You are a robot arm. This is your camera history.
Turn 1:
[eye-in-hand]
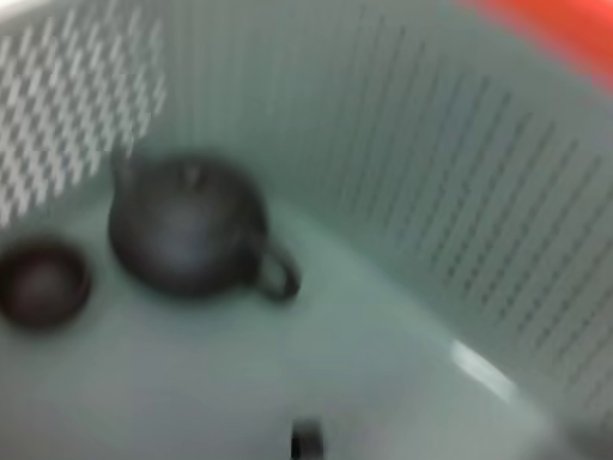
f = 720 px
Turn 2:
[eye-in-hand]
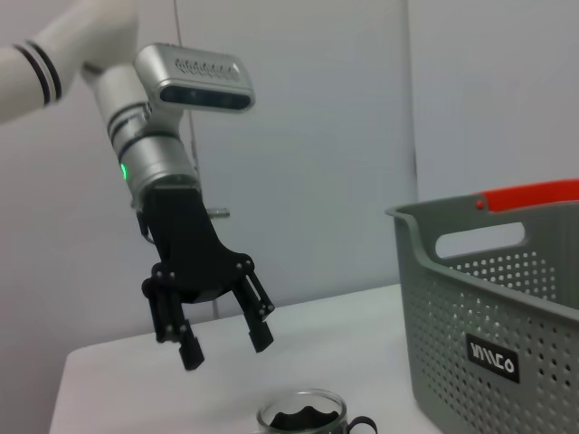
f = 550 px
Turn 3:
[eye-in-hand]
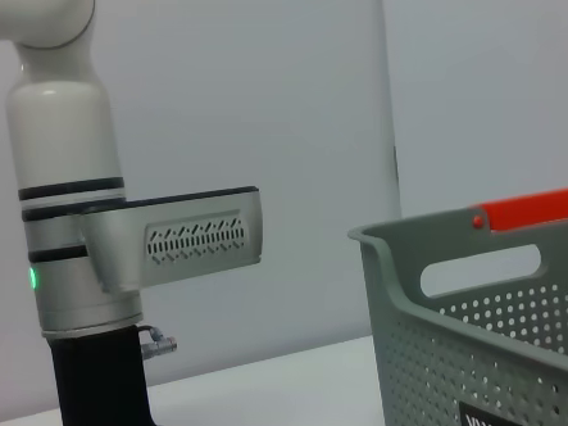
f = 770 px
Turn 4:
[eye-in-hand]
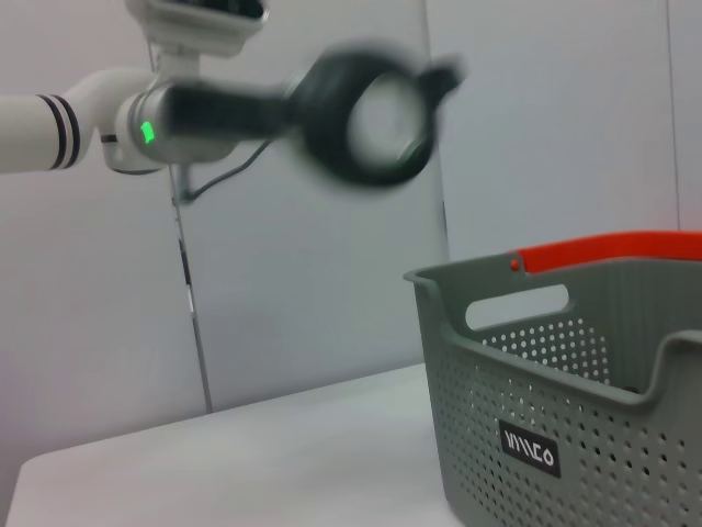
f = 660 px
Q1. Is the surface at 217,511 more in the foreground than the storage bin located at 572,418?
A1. no

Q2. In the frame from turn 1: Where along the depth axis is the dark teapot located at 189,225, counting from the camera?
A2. Estimated at 35.2 cm.

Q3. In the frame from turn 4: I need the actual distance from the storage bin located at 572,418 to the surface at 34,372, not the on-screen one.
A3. approx 71.0 cm

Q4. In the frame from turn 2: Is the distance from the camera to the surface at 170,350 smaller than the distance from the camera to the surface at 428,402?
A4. no

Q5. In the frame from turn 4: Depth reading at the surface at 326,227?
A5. I'd say 92.8 cm.

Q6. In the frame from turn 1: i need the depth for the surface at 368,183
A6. Maybe 36.1 cm.

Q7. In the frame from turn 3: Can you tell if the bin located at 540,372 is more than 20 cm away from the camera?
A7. yes

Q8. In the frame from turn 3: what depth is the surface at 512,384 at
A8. Roughly 37.8 cm.

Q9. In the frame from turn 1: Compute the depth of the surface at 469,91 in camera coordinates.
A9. I'd say 28.8 cm.

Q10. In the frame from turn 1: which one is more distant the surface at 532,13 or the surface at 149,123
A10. The surface at 149,123, it's more distant.

